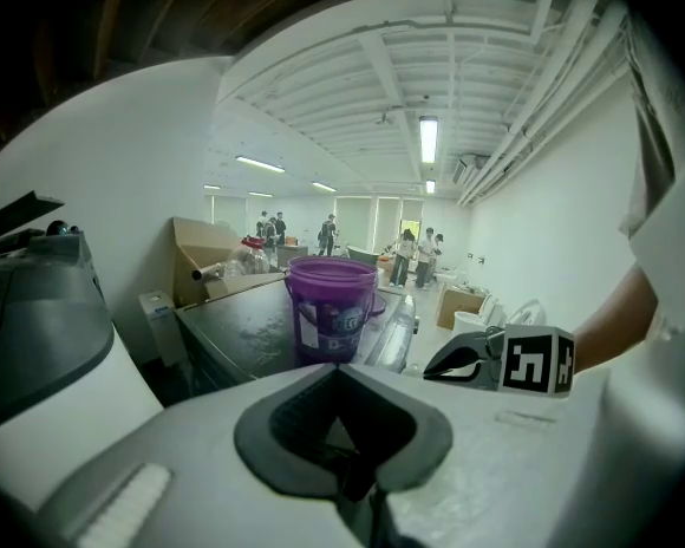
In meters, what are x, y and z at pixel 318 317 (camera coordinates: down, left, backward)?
(0.066, 0.037, -0.265)

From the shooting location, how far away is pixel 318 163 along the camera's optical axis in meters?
3.550

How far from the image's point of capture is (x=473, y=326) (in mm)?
1941

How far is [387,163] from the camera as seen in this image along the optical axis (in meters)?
3.248

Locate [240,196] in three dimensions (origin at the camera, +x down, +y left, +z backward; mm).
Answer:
(-2047, 2656, -4049)

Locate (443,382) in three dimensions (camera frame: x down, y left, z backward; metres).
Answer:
(0.154, -0.146, -0.214)

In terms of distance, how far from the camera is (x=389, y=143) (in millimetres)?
2448

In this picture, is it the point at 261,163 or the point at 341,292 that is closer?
the point at 341,292

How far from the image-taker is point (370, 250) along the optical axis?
172.01 inches

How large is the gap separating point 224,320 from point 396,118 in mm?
2450

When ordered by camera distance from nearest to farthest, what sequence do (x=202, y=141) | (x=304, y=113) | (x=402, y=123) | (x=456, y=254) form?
1. (x=202, y=141)
2. (x=402, y=123)
3. (x=304, y=113)
4. (x=456, y=254)

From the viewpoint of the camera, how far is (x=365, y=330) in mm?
412

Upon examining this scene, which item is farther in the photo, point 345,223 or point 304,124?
point 345,223

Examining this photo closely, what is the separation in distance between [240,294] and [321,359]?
1.258 ft

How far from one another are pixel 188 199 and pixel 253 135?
2.176 metres

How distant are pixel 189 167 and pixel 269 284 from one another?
1.139 metres

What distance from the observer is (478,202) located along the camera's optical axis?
3.625 meters

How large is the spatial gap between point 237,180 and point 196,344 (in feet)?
15.905

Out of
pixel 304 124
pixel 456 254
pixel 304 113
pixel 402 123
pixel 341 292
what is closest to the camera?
pixel 341 292

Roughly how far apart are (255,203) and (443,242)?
489.8 centimetres

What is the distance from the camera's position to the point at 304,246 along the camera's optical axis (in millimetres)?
4414

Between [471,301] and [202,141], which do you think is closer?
[202,141]

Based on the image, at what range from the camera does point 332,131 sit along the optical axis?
89.53 inches
